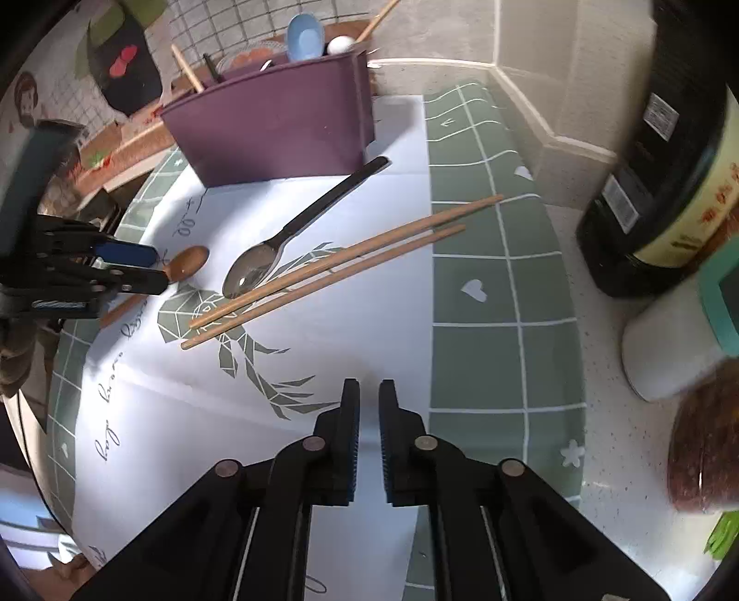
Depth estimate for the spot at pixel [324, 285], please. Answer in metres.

0.172

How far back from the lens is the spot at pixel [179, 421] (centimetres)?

14.0

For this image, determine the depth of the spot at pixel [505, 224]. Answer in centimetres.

17.0

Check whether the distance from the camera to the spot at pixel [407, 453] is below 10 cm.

Yes.

